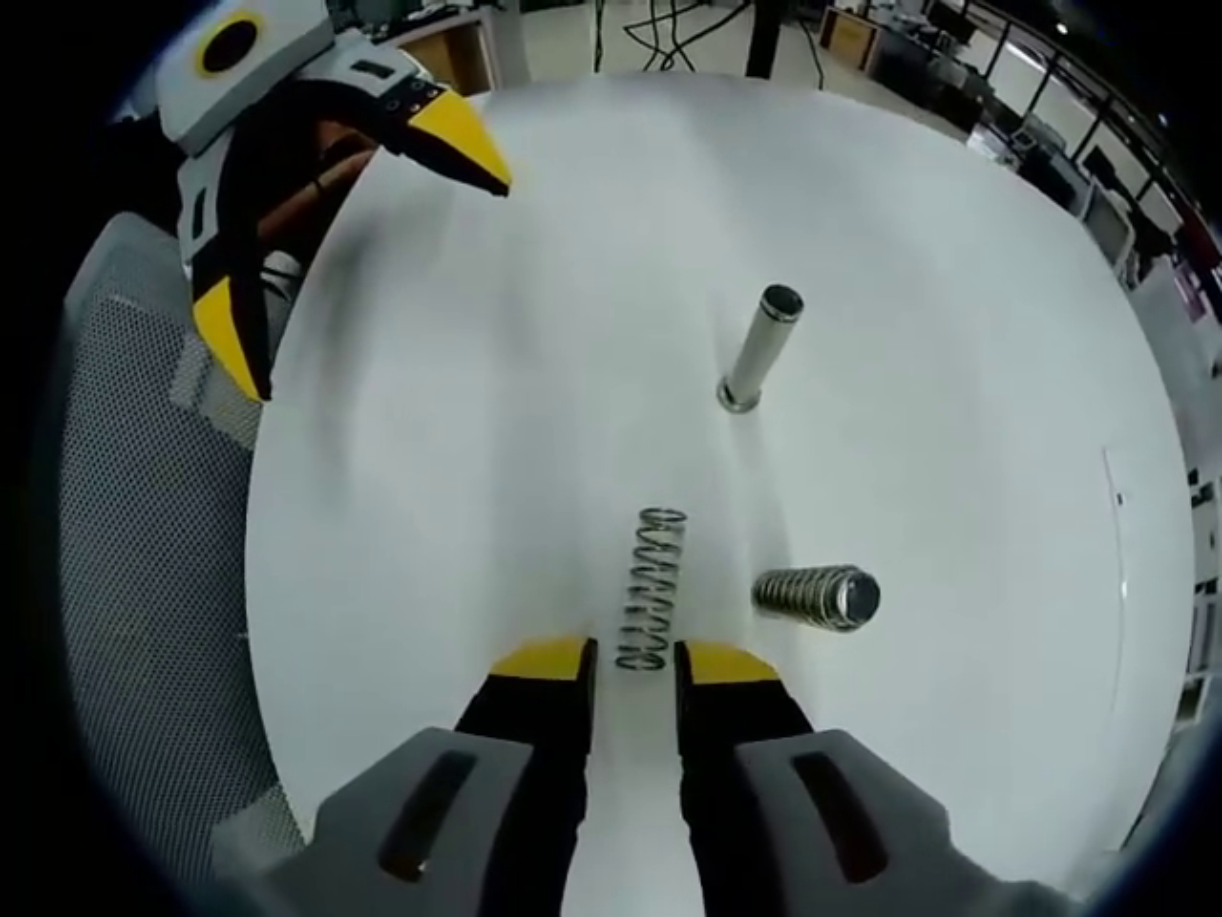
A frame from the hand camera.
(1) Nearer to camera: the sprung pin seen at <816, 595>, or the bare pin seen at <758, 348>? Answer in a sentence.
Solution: Of the sprung pin seen at <816, 595> and the bare pin seen at <758, 348>, the camera is closer to the sprung pin.
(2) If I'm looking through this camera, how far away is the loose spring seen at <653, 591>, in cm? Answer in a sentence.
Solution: Measured from the camera, the loose spring seen at <653, 591> is 13.0 cm away.
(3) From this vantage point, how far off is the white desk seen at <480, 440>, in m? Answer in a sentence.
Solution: Seen from the camera, the white desk seen at <480, 440> lies at a depth of 0.147 m.
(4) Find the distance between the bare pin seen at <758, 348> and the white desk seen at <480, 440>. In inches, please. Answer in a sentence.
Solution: From the bare pin seen at <758, 348> to the white desk seen at <480, 440> it is 4.1 in.
